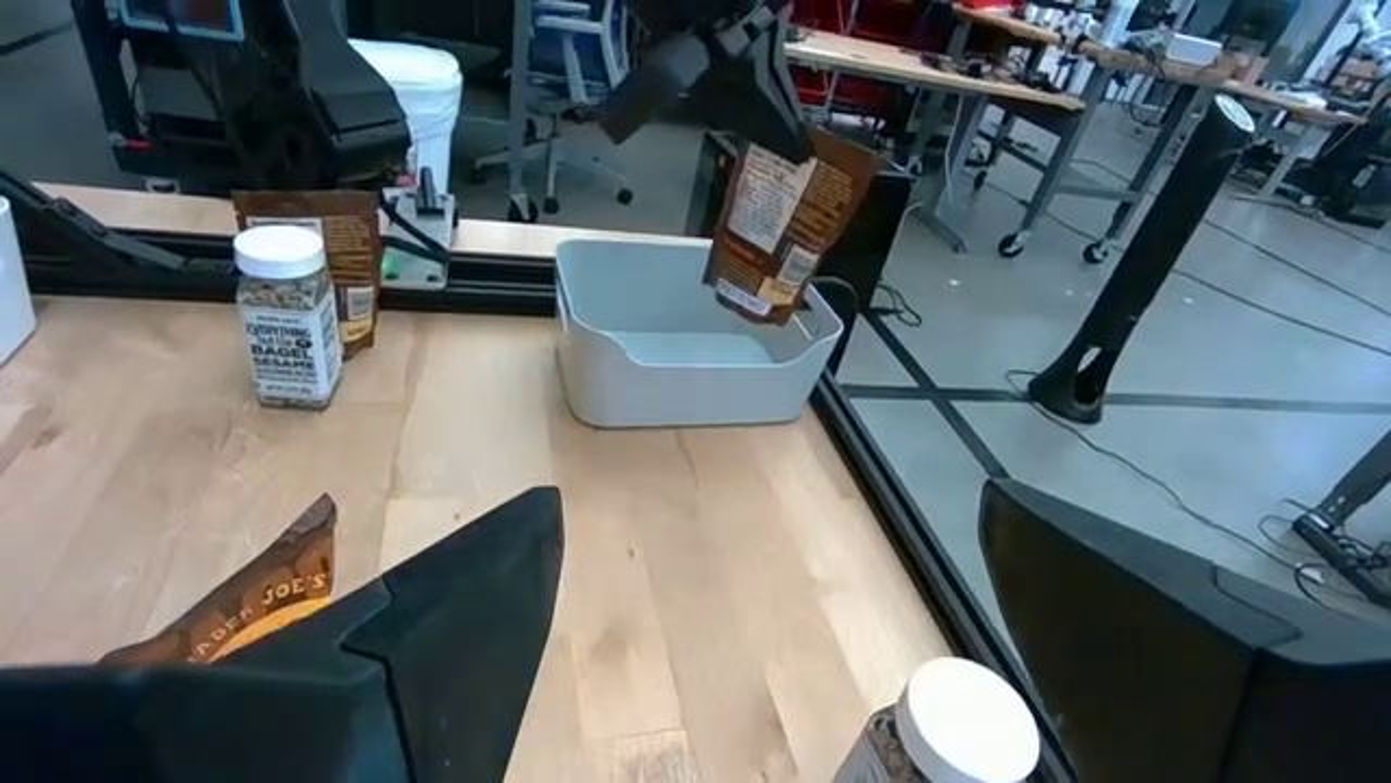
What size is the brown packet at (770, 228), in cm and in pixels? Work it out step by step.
True span: about 12.8 cm
Edge pixels: (726, 302), (828, 133)
Span in pixels = sqrt((828 - 726)^2 + (302 - 133)^2) = 197 px
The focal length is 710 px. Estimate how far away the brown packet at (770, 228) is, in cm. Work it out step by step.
Distance = focal length * true span / span in pixels = 710 * 12.8 / 197 = 46.1 cm
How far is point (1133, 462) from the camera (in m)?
2.19
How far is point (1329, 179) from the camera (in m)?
4.99
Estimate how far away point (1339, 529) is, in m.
2.04
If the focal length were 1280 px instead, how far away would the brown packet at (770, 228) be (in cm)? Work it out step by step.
Distance = focal length * true span / span in pixels = 1280 * 12.8 / 197 = 83.2 cm
